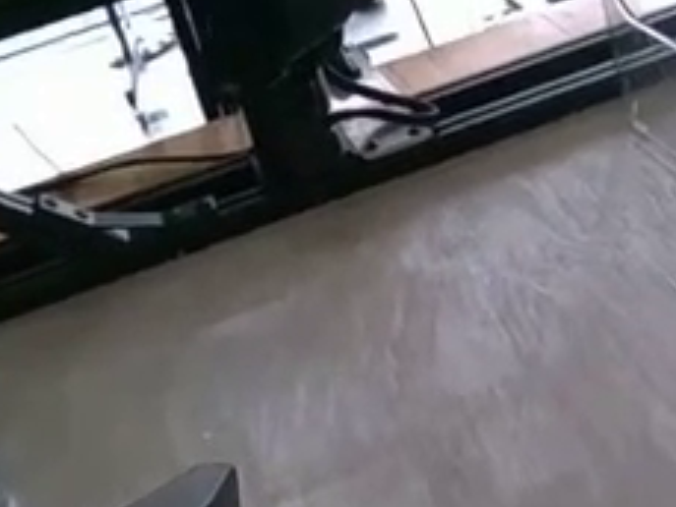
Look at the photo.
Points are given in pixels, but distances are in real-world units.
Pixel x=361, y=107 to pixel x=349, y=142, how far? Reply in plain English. Close to 1 inch.
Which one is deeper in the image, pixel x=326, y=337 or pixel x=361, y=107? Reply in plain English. The farther one is pixel x=361, y=107.
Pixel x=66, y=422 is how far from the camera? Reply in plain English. 20 inches or so.
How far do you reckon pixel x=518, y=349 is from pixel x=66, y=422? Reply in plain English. Around 10 inches.
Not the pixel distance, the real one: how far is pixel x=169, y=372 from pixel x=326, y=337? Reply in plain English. Around 3 inches, point to point.
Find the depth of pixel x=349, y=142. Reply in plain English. Maybe 26 inches.
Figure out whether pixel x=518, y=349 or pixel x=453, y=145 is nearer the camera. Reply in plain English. Pixel x=518, y=349 is nearer.
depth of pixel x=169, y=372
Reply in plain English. 21 inches from the camera.
